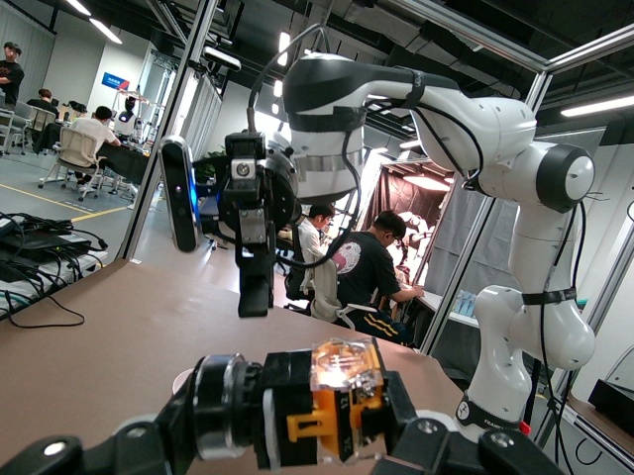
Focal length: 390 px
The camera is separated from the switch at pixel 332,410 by 12.4 cm.
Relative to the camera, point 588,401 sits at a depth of 182.9 cm.
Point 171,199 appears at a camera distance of 34.6 cm.
